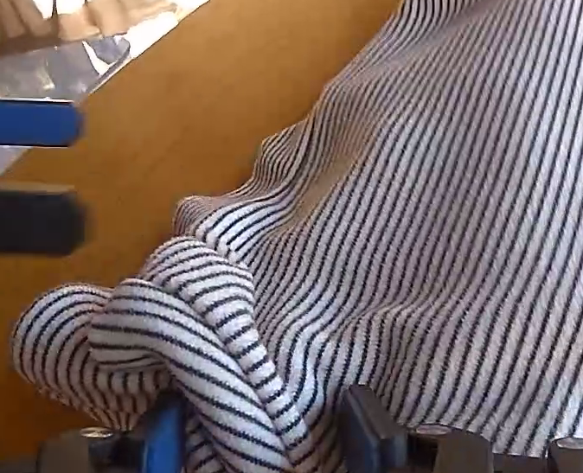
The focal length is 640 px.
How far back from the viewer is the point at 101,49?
0.875 meters

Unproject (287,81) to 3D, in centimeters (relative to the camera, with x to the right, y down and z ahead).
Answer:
(-0.2, -8.9, 36.4)

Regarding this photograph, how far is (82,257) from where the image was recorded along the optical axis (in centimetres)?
30.3

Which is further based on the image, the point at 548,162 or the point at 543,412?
the point at 548,162

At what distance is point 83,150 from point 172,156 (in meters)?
0.079

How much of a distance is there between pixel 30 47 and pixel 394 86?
1.728m

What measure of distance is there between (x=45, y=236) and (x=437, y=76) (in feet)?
0.485

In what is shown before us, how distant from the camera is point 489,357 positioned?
0.491 feet

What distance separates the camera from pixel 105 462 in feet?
0.307

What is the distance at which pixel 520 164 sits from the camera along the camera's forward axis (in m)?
0.187

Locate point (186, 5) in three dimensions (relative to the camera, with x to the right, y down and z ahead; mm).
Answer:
(-218, -490, 1295)

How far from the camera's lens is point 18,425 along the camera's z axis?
0.765ft

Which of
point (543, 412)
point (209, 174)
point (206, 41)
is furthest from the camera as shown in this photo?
point (206, 41)

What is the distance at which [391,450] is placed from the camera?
10.2cm

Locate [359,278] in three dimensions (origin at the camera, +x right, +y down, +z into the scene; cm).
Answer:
(1.9, 1.2, 18.5)

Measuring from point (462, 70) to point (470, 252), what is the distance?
8.3 centimetres

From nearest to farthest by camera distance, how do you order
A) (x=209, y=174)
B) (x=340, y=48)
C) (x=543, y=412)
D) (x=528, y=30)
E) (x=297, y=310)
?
(x=543, y=412) → (x=297, y=310) → (x=528, y=30) → (x=209, y=174) → (x=340, y=48)

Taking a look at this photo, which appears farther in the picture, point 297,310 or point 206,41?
point 206,41

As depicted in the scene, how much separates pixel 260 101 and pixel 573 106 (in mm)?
197

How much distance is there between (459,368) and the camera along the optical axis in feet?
0.489

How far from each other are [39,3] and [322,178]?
1.624 meters

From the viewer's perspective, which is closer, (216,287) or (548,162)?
(216,287)

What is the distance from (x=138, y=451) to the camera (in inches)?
3.84
